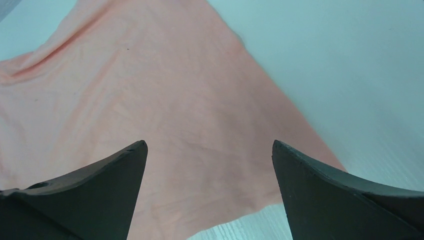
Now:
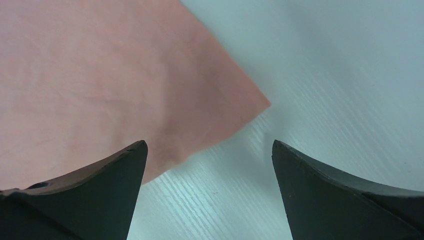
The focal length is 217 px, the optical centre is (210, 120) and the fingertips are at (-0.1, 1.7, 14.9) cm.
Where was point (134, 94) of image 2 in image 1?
[226, 147]
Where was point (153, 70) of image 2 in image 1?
[244, 130]
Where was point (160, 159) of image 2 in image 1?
[240, 205]
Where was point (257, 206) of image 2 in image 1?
out of view
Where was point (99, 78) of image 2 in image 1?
[200, 130]
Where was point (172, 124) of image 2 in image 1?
[255, 176]
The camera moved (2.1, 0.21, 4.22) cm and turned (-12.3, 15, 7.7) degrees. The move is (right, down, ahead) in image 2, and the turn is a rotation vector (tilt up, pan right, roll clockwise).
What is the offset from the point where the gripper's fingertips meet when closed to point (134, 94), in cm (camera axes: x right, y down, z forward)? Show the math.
In image 1: (226, 147)
Lens distortion: small
With the camera's turn undone = (226, 147) rotated by (12.3, -15, -7.7) degrees = (169, 102)
Shift in x = 169 - 134 = 35 px
Pixels from centre = 169 - 210 = -41 px
Depth = (focal length × move right - pixels from centre × move ahead) / shift = (217 × 2.1 - (-41) × 4.22) / 35 = (455.7 - (-173.02)) / 35 = 628.72 / 35 = 18.0 cm
Right of the camera = (x - centre x) × depth / focal length = (134 - 210) × 18.0 / 217 = -6.3 cm
Down from the camera = (y - centre y) × depth / focal length = (94 - 120) × 18.0 / 217 = -2.2 cm
From the fingertips = (right, down, depth) - fingertips = (-6.3, -2.2, 18.0) - (-0.1, 1.7, 14.9) = (-6.2, -3.9, 3.1) cm
Between the fingers? no
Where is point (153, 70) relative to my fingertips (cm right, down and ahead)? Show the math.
In image 1: (244, 130)
Lens distortion: small
With the camera's turn undone = (244, 130) rotated by (12.3, -15, -7.7) degrees = (185, 82)
Shift in x = 185 - 153 = 32 px
Pixels from centre = 185 - 210 = -25 px
Depth = (focal length × move right - pixels from centre × move ahead) / shift = (217 × 2.1 - (-25) × 4.22) / 32 = (455.7 - (-105.5)) / 32 = 561.2 / 32 = 17.5 cm
Right of the camera = (x - centre x) × depth / focal length = (153 - 210) × 17.5 / 217 = -4.6 cm
Down from the camera = (y - centre y) × depth / focal length = (70 - 120) × 17.5 / 217 = -4.0 cm
From the fingertips = (right, down, depth) - fingertips = (-4.6, -4.0, 17.5) - (-0.1, 1.7, 14.9) = (-4.5, -5.7, 2.6) cm
Between the fingers? no
